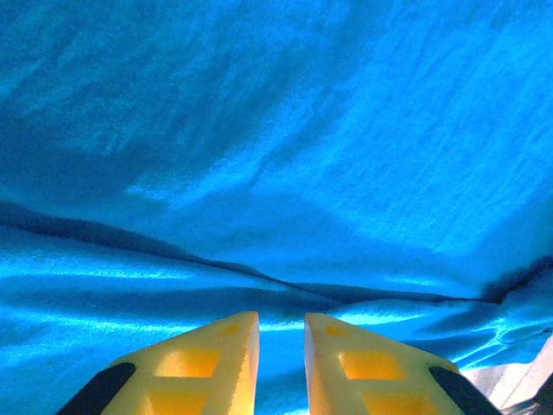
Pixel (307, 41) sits 11.6 cm from the camera.
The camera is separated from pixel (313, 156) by 13.9 cm.
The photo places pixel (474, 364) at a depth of 32.6 cm.
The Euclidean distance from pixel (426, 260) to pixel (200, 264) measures 15.1 cm.
